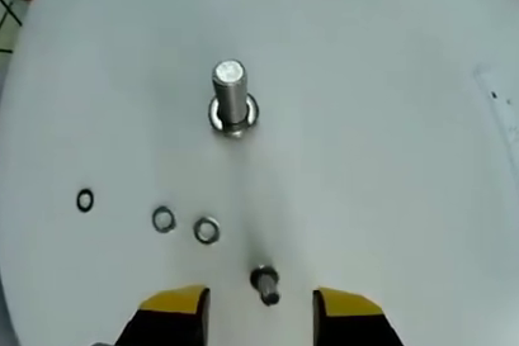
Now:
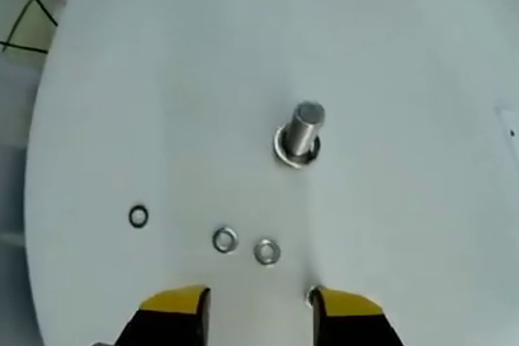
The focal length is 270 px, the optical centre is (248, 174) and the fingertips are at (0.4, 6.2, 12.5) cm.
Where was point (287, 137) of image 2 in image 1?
[220, 106]
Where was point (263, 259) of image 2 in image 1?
[202, 238]
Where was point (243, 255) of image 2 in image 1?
[182, 234]
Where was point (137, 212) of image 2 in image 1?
[84, 196]
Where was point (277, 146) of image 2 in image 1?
[214, 118]
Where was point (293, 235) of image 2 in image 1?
[236, 210]
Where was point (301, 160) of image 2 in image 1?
[238, 128]
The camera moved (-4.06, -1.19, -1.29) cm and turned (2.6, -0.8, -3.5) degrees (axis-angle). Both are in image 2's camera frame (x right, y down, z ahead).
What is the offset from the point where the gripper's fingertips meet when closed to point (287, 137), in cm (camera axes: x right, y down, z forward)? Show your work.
Same point in image 1: (220, 106)
Lens distortion: small
Without the rotation = (220, 106) rotated by (-2.6, 0.8, 3.5) degrees = (228, 118)
Shift in x = 228 − 287 = -59 px
Pixels from centre = 228 − 248 = -20 px
Depth = (focal length × move right − pixels from centre × move ahead) / shift = (270 × (-4.06) − (-20) × (-1.29)) / (-59) = (-1096.2 − 25.8) / (-59) = -1122 / (-59) = 19.0 cm
Right of the camera = (x − centre x) × depth / focal length = (287 − 248) × 19.0 / 270 = 2.7 cm
Down from the camera = (y − centre y) × depth / focal length = (137 − 174) × 19.0 / 270 = -2.6 cm
Offset = (right, down, depth) − fingertips = (2.7, -2.6, 19.0) − (0.4, 6.2, 12.5) = (2.3, -8.8, 6.5) cm
If I closed now, would that point be between the fingertips? no
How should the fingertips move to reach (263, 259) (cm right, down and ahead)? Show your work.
Same point in image 1: (202, 238)
Lens distortion: small
Without the rotation = (202, 238) rotated by (-2.6, 0.8, 3.5) degrees = (201, 248)
Shift in x = 201 − 263 = -62 px
Pixels from centre = 201 − 248 = -47 px
Depth = (focal length × move right − pixels from centre × move ahead) / shift = (270 × (-4.06) − (-47) × (-1.29)) / (-62) = (-1096.2 − 60.63) / (-62) = -1156.83 / (-62) = 18.7 cm
Right of the camera ≈ 1.0 cm
Down from the camera ≈ 6.1 cm
Offset = (right, down, depth) − fingertips = (1.0, 6.1, 18.7) − (0.4, 6.2, 12.5) = (0.6, -0.1, 6.2) cm
If I closed now, would that point be between the fingertips? no
